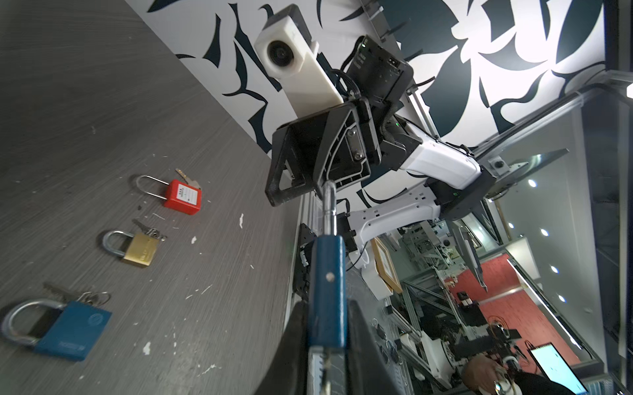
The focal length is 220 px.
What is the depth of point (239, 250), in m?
0.409
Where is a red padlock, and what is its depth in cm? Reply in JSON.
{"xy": [183, 196], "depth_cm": 34.1}
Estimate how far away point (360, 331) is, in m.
0.073
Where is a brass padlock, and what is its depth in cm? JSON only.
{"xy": [139, 254], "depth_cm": 26.6}
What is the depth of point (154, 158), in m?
0.356
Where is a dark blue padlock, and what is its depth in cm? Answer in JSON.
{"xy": [69, 340], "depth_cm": 19.0}
